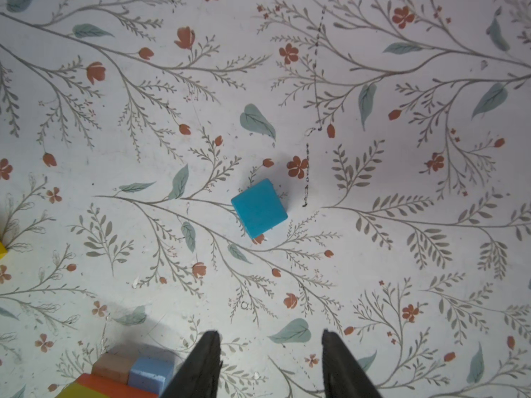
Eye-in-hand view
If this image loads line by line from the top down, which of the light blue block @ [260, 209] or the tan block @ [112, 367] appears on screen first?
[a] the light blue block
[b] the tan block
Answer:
a
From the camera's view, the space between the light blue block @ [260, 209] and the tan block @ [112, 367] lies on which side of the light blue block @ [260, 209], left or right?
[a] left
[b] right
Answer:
a
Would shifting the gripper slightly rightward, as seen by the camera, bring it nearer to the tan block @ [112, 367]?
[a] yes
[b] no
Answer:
b
